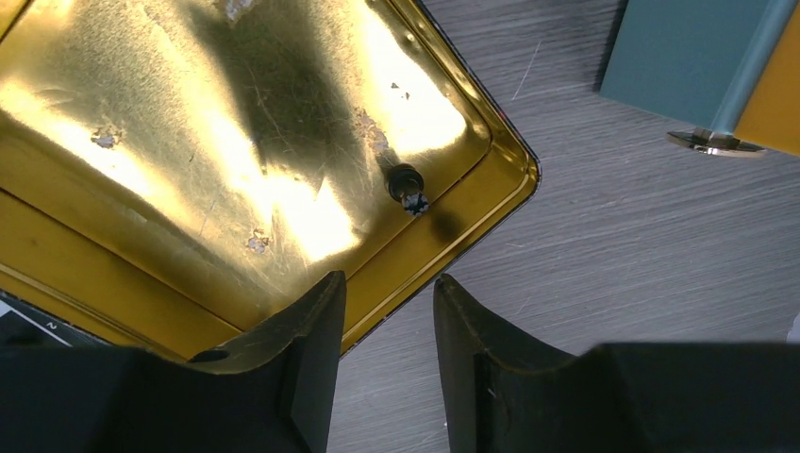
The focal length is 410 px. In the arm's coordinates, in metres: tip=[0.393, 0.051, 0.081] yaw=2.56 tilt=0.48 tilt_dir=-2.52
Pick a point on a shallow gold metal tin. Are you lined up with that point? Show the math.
Shallow gold metal tin: at (207, 118)
Spot straight below the gripper: (365, 215)
Error right in the image ≈ -0.066 m
Error up in the image ≈ 0.050 m
Image right, in the arm's axes = (cos(yaw), sin(yaw)) = (cos(2.56), sin(2.56)) = (-0.836, 0.549)
Image up, in the arm's axes = (-sin(yaw), cos(yaw)) = (-0.549, -0.836)
Move = error right * image right + error up * image up = -0.066 * (-0.836, 0.549) + 0.050 * (-0.549, -0.836) = (0.028, -0.078) m
New position = tip + move = (0.393, 0.051) + (0.028, -0.078) = (0.421, -0.027) m
Distance to move = sqrt(0.028^2 + (-0.078)^2) = 0.083 m
Lined up (within 0.02 m)? 0.083 >= 0.02, so no
